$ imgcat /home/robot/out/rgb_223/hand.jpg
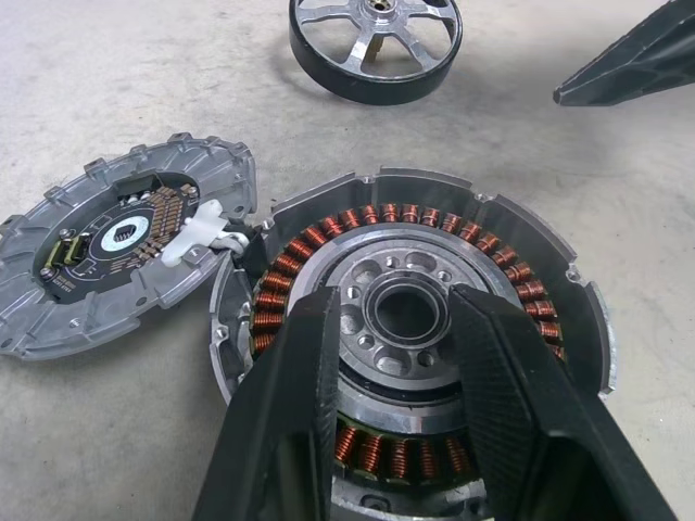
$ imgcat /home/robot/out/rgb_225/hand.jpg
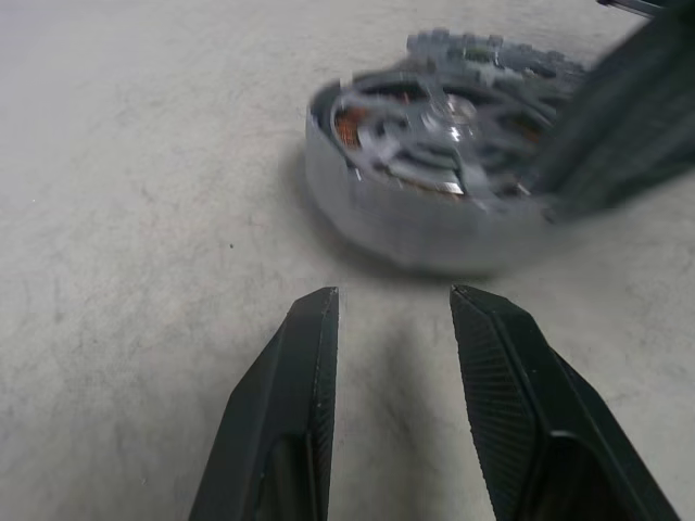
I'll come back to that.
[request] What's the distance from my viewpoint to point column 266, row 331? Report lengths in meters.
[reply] 0.119
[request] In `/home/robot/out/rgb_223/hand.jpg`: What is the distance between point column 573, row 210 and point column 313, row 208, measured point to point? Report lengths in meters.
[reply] 0.098
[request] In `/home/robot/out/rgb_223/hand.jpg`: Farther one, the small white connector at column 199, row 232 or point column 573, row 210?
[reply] point column 573, row 210
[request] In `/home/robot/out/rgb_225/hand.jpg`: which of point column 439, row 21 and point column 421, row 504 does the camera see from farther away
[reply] point column 439, row 21
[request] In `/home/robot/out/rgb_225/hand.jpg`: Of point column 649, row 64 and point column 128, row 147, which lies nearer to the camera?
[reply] point column 649, row 64
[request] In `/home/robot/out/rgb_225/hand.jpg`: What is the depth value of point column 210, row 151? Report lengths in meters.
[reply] 0.173
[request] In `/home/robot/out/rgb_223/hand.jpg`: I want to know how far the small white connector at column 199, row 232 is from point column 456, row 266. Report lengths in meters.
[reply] 0.066
